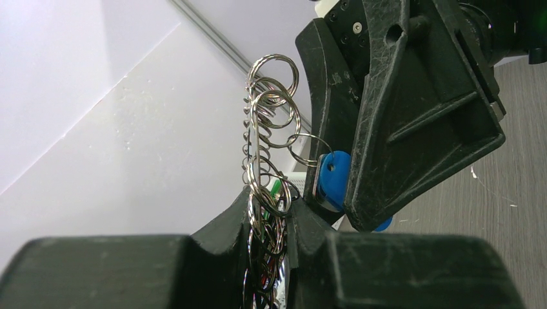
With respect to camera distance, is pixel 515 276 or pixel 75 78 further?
pixel 75 78

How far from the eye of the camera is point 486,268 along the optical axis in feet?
0.10

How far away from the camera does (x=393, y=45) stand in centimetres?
11.6

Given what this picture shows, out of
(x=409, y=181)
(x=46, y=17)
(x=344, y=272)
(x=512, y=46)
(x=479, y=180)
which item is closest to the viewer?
(x=344, y=272)

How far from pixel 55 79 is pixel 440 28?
771 millimetres

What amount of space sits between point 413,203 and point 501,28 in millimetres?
433

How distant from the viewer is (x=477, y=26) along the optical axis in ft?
0.51

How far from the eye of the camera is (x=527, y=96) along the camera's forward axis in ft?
1.68

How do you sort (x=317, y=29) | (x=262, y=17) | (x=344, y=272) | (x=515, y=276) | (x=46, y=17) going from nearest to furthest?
1. (x=344, y=272)
2. (x=317, y=29)
3. (x=515, y=276)
4. (x=46, y=17)
5. (x=262, y=17)

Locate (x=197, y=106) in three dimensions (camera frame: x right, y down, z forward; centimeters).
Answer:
(-22.6, -14.9, 83.4)

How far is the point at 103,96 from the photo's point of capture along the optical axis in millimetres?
682

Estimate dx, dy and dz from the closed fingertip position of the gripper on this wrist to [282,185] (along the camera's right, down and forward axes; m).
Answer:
(0.007, -0.004, -0.015)

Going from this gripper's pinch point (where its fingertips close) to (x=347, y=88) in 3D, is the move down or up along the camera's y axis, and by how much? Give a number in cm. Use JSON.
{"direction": "up", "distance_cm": 5.5}

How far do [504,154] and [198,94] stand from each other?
0.74 metres

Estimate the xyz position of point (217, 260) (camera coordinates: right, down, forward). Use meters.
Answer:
(-0.009, 0.017, 0.045)

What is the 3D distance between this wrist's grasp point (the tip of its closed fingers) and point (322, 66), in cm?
7.5

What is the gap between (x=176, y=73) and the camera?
2.647ft

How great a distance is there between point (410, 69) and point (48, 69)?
0.77m

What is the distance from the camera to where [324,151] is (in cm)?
13.8

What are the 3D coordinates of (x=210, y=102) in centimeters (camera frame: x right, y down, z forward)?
(-19.4, -16.8, 86.3)

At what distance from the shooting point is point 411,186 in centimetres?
11.1

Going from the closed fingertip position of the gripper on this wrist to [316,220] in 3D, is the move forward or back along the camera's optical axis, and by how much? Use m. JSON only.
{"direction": "back", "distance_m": 0.058}

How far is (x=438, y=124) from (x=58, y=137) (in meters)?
0.74

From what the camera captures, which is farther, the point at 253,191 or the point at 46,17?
the point at 46,17

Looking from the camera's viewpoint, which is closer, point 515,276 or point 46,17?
point 515,276

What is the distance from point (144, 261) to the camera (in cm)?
3.2

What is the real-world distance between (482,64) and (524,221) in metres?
0.40
